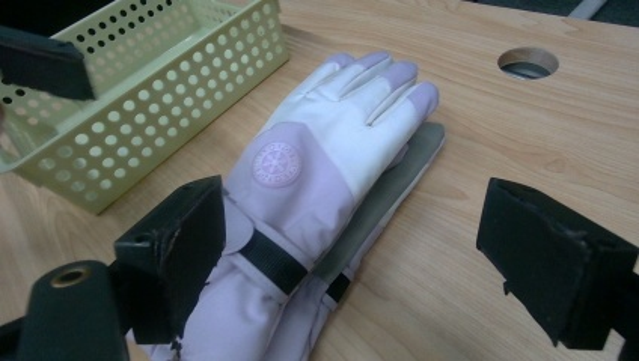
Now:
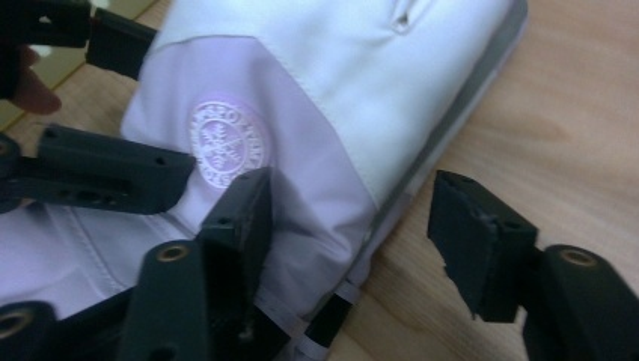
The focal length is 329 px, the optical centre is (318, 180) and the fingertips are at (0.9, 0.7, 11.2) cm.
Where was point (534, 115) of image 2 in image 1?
[450, 185]
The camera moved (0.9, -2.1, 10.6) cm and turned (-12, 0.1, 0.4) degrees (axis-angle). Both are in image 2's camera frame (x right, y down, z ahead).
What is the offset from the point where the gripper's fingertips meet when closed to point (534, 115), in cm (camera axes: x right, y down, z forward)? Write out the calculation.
Same point in image 1: (450, 185)
Lens distortion: small
With the camera's turn undone = (450, 185) rotated by (12, -0.1, -0.4) degrees = (452, 114)
Disparity in x = 452 - 534 = -82 px
Pixels from centre = 452 - 318 = 134 px
Depth = (focal length * move right - pixels from centre * move ahead) / disparity = (329 * 0.9 - 134 * 10.6) / (-82) = (296.1 - 1420.4) / (-82) = -1124.3 / (-82) = 13.7 cm
Right of the camera = (x - centre x) * depth / focal length = (534 - 318) * 13.7 / 329 = 9.0 cm
Down from the camera = (y - centre y) * depth / focal length = (115 - 180) * 13.7 / 329 = -2.7 cm
From the fingertips = (right, down, depth) - fingertips = (9.0, -2.7, 13.7) - (0.9, 0.7, 11.2) = (8.1, -3.4, 2.5) cm
Between the fingers? no
